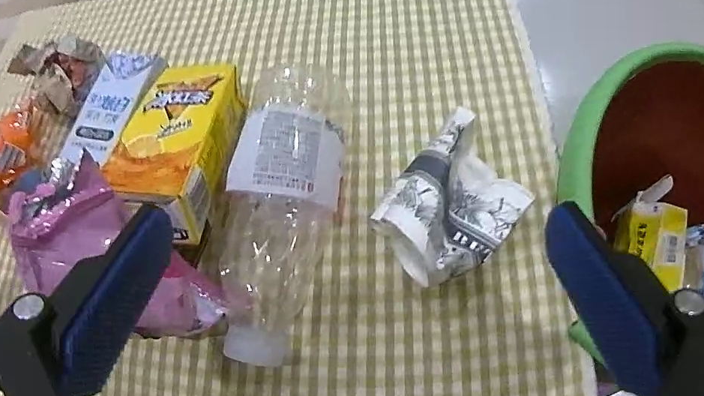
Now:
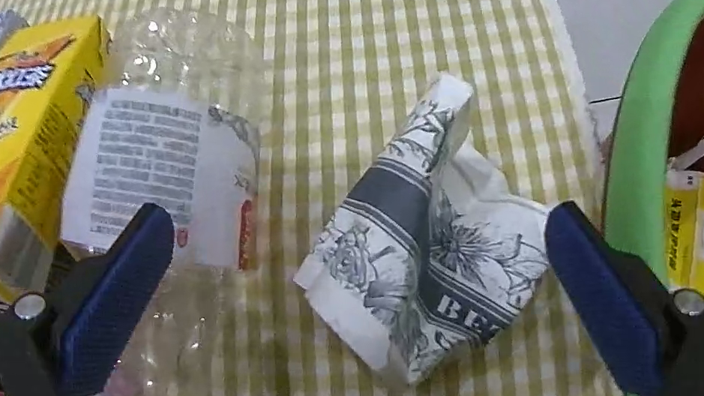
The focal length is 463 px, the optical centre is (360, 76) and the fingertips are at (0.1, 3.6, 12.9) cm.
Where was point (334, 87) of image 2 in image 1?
[391, 120]
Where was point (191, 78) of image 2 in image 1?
[310, 105]
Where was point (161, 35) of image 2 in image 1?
[291, 80]
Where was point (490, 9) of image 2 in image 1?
[492, 74]
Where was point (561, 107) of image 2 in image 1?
[535, 135]
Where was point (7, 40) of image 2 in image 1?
[160, 73]
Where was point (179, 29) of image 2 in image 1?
[302, 77]
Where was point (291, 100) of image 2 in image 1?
[363, 126]
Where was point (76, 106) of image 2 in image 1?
[226, 116]
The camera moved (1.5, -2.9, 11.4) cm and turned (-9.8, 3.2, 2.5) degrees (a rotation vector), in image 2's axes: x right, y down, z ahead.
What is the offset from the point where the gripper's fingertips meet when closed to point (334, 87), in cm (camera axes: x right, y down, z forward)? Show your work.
Same point in image 1: (391, 120)
Lens distortion: small
Corrected for the turn = (391, 120) rotated by (9.8, -3.2, -2.5) degrees = (365, 40)
Parallax in y = 40 − 87 = -47 px
Pixels from centre = 40 − 76 = -36 px
Depth = (focal length × move down − pixels from centre × move ahead) ÷ parallax = (463 × (-2.9) − (-36) × 11.4) ÷ (-47) = (-1342.7 − (-410.4)) ÷ (-47) = -932.3 ÷ (-47) = 19.8 cm
Right of the camera = (x − centre x) × depth ÷ focal length = (334 − 360) × 19.8 ÷ 463 = -1.1 cm
Down from the camera = (y − centre y) × depth ÷ focal length = (87 − 76) × 19.8 ÷ 463 = 0.5 cm
From the fingertips = (right, down, depth) − fingertips = (-1.1, 0.5, 19.8) − (0.1, 3.6, 12.9) = (-1.2, -3.1, 6.9) cm
Between the fingers? no
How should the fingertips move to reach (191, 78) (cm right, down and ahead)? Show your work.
Same point in image 1: (310, 105)
Lens distortion: too large to triangulate
Depth ≈ 14.4 cm
Right of the camera ≈ -5.5 cm
Down from the camera ≈ 0.1 cm
From the fingertips = (right, down, depth) − fingertips = (-5.5, 0.1, 14.4) − (0.1, 3.6, 12.9) = (-5.6, -3.5, 1.5) cm
Between the fingers? no
